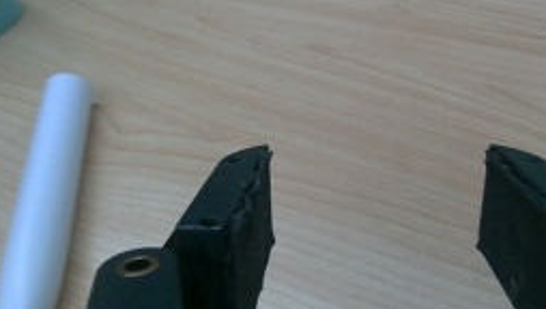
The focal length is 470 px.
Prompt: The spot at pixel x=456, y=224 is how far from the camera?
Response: around 208 millimeters

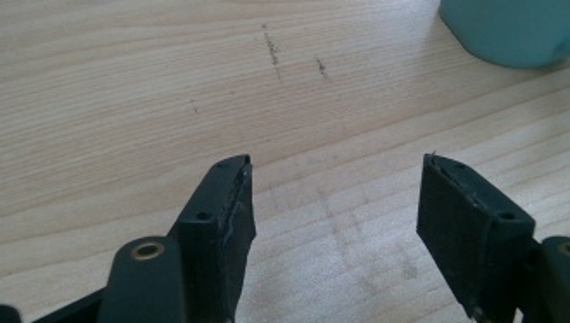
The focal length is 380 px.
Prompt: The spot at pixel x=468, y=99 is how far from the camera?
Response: around 170 millimeters

